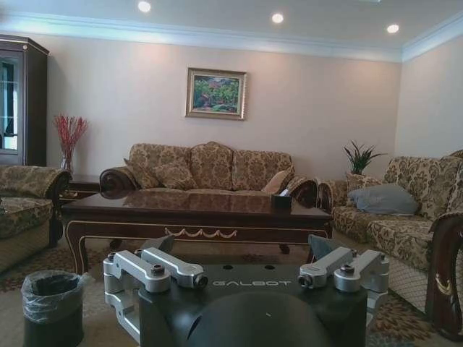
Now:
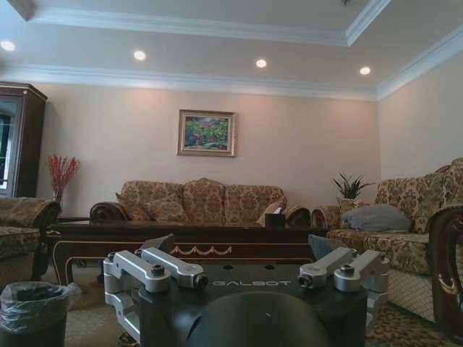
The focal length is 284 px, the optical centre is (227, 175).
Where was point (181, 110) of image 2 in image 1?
[189, 69]
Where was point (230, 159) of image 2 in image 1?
[239, 122]
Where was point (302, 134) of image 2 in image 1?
[316, 98]
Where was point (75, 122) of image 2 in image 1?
[80, 79]
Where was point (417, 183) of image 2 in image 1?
[430, 165]
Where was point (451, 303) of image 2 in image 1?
[443, 302]
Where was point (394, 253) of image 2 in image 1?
[396, 245]
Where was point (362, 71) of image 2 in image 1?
[389, 29]
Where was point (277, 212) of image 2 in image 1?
[284, 194]
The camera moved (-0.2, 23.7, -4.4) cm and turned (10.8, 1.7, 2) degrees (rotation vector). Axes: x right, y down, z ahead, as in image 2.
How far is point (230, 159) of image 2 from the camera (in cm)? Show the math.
In image 1: (239, 122)
Lens distortion: small
Corrected for the turn = (239, 122) rotated by (-10.8, -1.7, -2) degrees = (230, 176)
Shift in y = 176 - 159 = 17 px
Pixels from centre = 176 - 175 = 1 px
Depth = (focal length · move down - pixels from centre · move ahead) / shift = (284 · 23.7 - 1 · (-4.4)) / 17 = (6730.8 - (-4.4)) / 17 = 6735.2 / 17 = 396.2 cm
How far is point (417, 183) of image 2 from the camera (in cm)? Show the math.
In image 1: (430, 165)
Lens distortion: small
Corrected for the turn = (430, 165) rotated by (-10.8, -1.7, -2) degrees = (420, 212)
Shift in y = 212 - 183 = 29 px
Pixels from centre = 212 - 175 = 37 px
Depth = (focal length · move down - pixels from centre · move ahead) / shift = (284 · 23.7 - 37 · (-4.4)) / 29 = (6730.8 - (-162.8)) / 29 = 6893.6 / 29 = 237.7 cm
